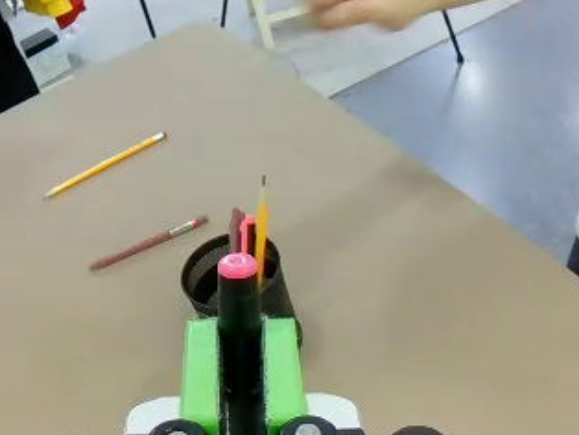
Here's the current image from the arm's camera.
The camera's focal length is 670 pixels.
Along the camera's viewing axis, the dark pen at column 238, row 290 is 0.135 m out.
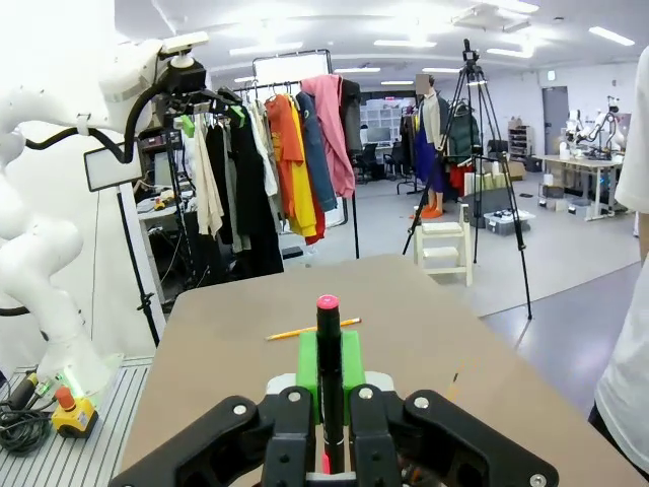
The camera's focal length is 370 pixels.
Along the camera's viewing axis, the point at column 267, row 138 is 1.897 m out.
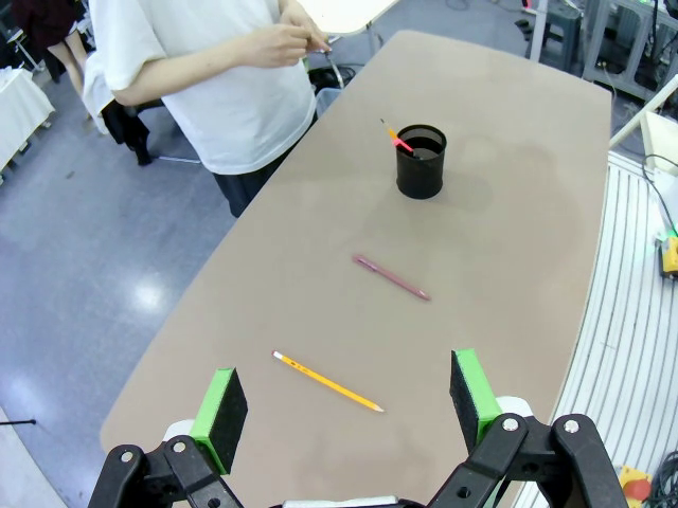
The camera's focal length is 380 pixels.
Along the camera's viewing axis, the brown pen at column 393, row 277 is 0.586 m out.
